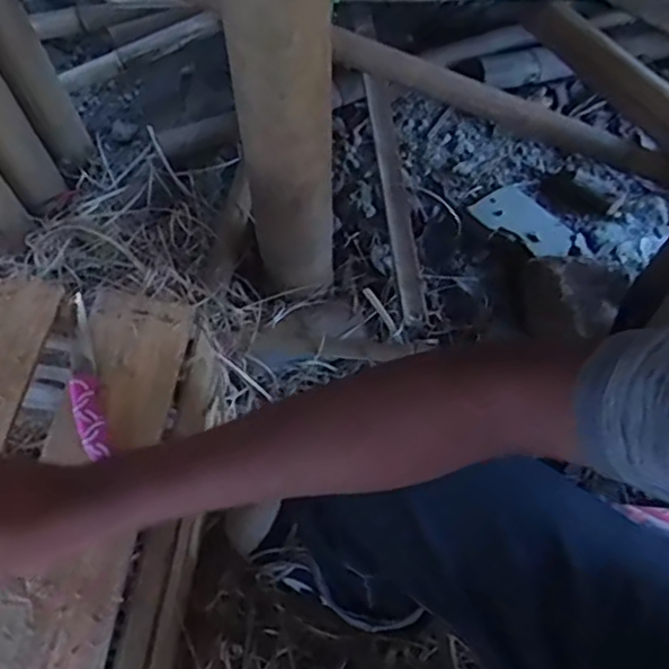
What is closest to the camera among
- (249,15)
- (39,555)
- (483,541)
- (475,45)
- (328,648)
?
(39,555)

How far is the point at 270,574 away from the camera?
0.822m

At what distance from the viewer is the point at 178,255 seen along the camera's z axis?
40.05 inches

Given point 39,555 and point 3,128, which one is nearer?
point 39,555

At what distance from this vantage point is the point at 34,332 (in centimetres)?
60.5

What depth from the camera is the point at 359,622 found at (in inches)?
29.46

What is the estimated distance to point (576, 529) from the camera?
0.462 meters

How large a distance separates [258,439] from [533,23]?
914 mm

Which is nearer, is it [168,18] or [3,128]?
[3,128]

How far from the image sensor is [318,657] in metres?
0.817

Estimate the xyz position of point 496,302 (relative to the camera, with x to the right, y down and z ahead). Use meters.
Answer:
(0.239, -0.047, 1.015)

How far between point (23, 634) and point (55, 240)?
0.608 m

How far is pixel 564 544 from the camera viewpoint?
461mm

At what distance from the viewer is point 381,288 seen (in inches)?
38.85

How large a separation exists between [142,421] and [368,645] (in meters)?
0.475

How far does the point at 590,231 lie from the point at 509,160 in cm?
18.4

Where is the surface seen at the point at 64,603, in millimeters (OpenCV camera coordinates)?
(-197, 196, 502)

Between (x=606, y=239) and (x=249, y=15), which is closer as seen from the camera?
(x=249, y=15)

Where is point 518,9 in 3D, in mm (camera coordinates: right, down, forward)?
(275, -485, 1027)

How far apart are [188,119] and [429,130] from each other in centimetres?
42.3

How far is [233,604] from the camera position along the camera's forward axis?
0.811m

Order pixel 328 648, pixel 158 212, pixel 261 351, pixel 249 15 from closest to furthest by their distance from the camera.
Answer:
pixel 249 15 → pixel 328 648 → pixel 261 351 → pixel 158 212

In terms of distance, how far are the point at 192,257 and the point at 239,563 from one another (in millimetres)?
442
